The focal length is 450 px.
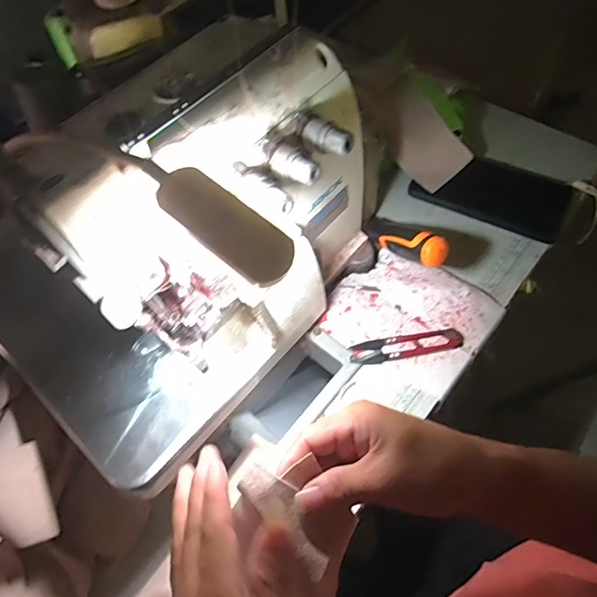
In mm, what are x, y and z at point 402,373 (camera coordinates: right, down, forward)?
(96, 69, 417)

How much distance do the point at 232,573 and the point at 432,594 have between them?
0.336 m

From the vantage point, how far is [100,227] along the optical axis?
24.6 cm

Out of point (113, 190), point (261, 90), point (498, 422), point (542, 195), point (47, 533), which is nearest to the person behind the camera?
point (113, 190)

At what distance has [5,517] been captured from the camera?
308 mm

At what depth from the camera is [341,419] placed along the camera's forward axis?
25.5 cm

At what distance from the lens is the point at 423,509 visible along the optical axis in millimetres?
243

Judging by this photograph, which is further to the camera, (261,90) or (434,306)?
(434,306)

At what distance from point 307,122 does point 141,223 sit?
5.31 inches

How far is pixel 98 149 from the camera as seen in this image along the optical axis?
0.243 meters

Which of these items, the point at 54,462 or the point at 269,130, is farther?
the point at 54,462

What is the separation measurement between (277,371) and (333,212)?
0.550 ft

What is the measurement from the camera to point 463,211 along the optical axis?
19.72 inches

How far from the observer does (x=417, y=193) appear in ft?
1.688

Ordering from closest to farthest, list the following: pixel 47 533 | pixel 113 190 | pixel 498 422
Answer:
1. pixel 113 190
2. pixel 47 533
3. pixel 498 422

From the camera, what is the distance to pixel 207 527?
0.224m

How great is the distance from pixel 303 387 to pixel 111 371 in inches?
10.19

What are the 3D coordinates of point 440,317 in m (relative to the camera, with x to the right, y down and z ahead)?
(0.138, 0.019, 0.438)

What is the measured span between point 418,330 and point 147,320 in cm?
25.6

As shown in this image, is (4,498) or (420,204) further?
(420,204)

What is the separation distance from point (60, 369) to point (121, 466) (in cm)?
9.0

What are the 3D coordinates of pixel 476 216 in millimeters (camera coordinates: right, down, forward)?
(197, -90, 497)

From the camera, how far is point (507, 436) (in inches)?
41.92
